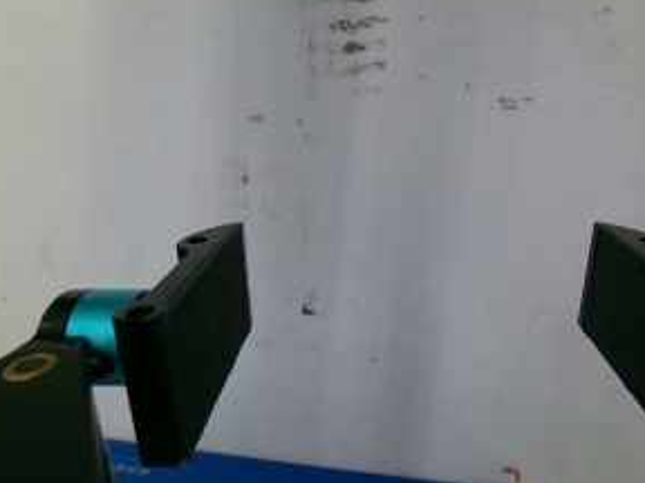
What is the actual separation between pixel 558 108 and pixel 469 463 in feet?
0.606

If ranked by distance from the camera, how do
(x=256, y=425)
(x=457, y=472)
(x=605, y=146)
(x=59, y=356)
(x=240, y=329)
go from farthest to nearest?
(x=256, y=425) > (x=457, y=472) > (x=605, y=146) > (x=240, y=329) > (x=59, y=356)

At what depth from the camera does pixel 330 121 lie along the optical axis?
24.6cm

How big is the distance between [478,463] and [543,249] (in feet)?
0.380

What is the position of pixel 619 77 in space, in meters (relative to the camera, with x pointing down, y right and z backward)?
(-0.077, 0.139, -0.213)

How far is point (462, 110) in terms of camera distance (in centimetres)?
23.1

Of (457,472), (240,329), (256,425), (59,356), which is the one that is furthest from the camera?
(256,425)

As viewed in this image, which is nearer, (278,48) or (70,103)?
(278,48)

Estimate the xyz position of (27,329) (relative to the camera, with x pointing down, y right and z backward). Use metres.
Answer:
(0.051, -0.168, -0.295)

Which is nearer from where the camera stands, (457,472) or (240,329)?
(240,329)

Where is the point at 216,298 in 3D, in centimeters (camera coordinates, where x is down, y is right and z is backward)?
(1.1, -1.9, -9.2)

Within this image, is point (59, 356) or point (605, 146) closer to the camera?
point (59, 356)

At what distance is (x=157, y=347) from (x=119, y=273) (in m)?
0.224

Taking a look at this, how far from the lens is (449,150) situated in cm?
23.4

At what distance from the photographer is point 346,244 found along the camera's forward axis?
0.817 ft

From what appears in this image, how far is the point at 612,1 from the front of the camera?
0.211 m

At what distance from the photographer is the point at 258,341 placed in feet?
0.865

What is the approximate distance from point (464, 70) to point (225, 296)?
0.605 ft

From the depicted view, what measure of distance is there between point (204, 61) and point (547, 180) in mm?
184

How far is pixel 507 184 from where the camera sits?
22.9 centimetres

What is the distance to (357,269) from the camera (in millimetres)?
249

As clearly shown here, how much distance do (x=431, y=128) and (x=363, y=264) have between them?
76 mm

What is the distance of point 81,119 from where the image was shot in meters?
0.276
